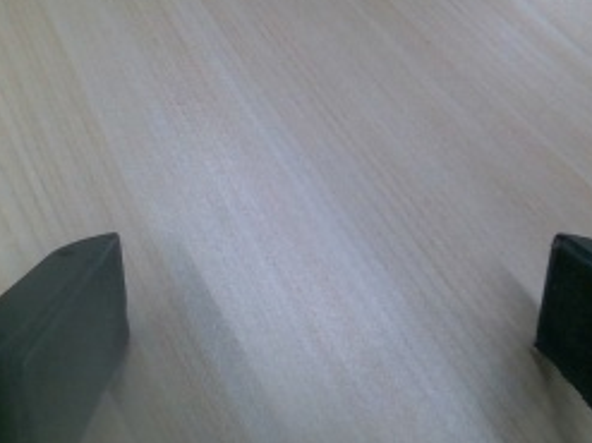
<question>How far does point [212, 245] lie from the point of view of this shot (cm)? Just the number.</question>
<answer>11.1</answer>
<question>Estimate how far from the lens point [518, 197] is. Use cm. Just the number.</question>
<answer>11.7</answer>
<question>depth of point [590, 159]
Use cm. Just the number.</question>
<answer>12.3</answer>
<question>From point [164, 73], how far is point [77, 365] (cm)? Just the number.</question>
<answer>8.7</answer>
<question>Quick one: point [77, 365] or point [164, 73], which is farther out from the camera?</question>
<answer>point [164, 73]</answer>
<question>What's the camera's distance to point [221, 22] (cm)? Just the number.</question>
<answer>14.5</answer>
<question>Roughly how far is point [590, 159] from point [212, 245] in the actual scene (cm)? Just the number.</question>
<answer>9.0</answer>
